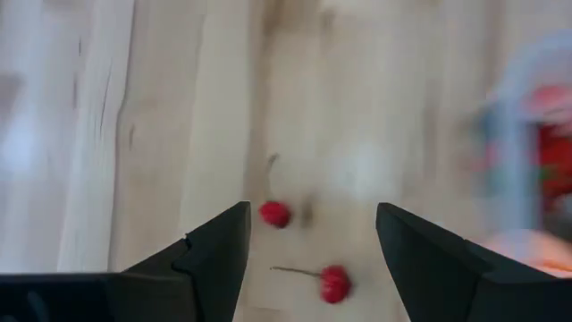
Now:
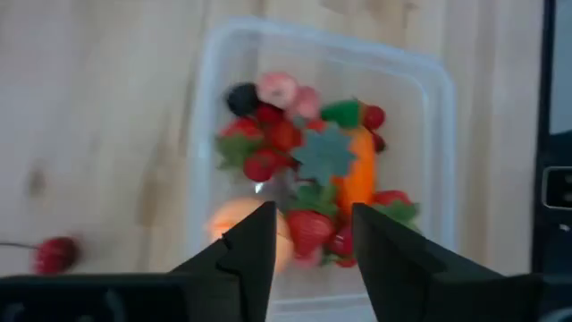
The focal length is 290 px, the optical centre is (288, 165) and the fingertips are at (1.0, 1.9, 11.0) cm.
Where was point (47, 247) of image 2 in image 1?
[327, 275]
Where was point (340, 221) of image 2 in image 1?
out of view
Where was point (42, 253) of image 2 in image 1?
[325, 281]
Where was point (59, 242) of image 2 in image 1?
[335, 270]
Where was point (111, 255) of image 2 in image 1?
[374, 282]
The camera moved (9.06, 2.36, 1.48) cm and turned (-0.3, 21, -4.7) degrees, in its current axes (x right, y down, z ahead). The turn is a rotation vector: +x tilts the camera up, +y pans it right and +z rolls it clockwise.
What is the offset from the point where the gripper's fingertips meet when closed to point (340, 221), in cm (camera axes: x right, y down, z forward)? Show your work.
In image 1: out of view, so can't triangulate
Estimated depth ≈ 21.3 cm
Right of the camera = (x − centre x) × depth ÷ focal length = (340 − 288) × 21.3 ÷ 290 = 3.8 cm
Down from the camera = (y − centre y) × depth ÷ focal length = (221 − 165) × 21.3 ÷ 290 = 4.1 cm
From the fingertips = (right, down, depth) − fingertips = (3.8, 4.1, 21.3) − (1.0, 1.9, 11.0) = (2.8, 2.2, 10.3) cm
Between the fingers? no
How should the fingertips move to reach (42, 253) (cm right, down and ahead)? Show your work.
In image 1: (325, 281)
Lens distortion: small
Corrected for the turn = (325, 281) rotated by (0.3, -21, 4.7) degrees = (207, 281)
Shift in x = 207 − 42 = 165 px
Pixels from centre = 207 − 288 = -81 px
Depth = (focal length × move right − pixels from centre × move ahead) ÷ shift = (290 × 9.06 − (-81) × 1.48) ÷ 165 = (2627.4 − (-119.88)) ÷ 165 = 2747.28 ÷ 165 = 16.7 cm
Right of the camera = (x − centre x) × depth ÷ focal length = (42 − 288) × 16.7 ÷ 290 = -14.2 cm
Down from the camera = (y − centre y) × depth ÷ focal length = (253 − 165) × 16.7 ÷ 290 = 5.1 cm
From the fingertips = (right, down, depth) − fingertips = (-14.2, 5.1, 16.7) − (1.0, 1.9, 11.0) = (-15.2, 3.2, 5.7) cm
Between the fingers? no
